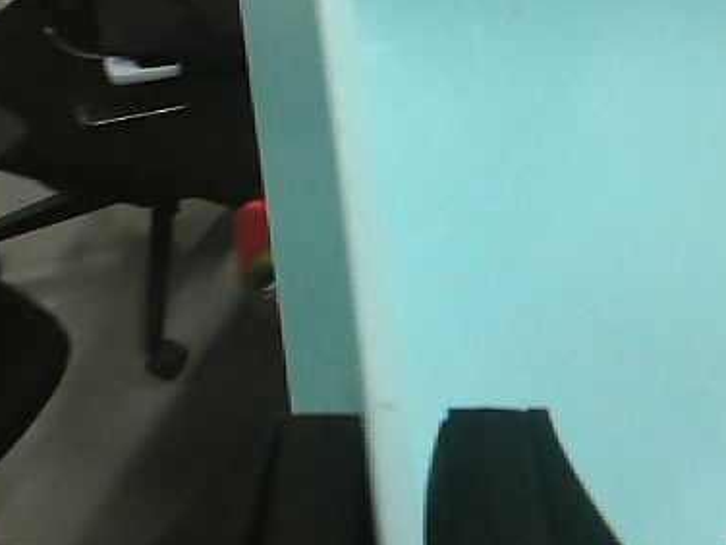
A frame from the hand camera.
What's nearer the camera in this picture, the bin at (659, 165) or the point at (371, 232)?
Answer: When the bin at (659, 165) and the point at (371, 232) are compared by distance to the camera, the closer is the point at (371, 232).
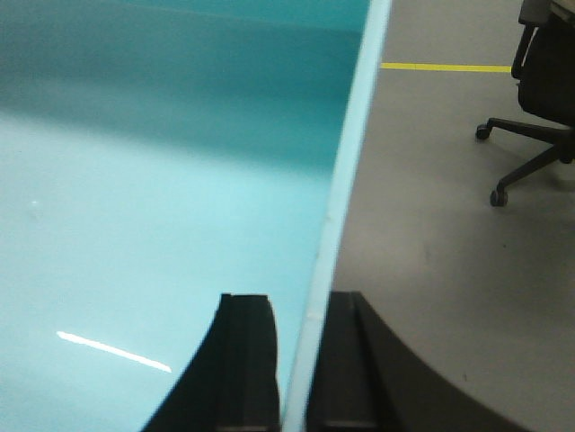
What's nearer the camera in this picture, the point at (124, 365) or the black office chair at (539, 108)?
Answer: When the point at (124, 365) and the black office chair at (539, 108) are compared by distance to the camera, the closer is the point at (124, 365).
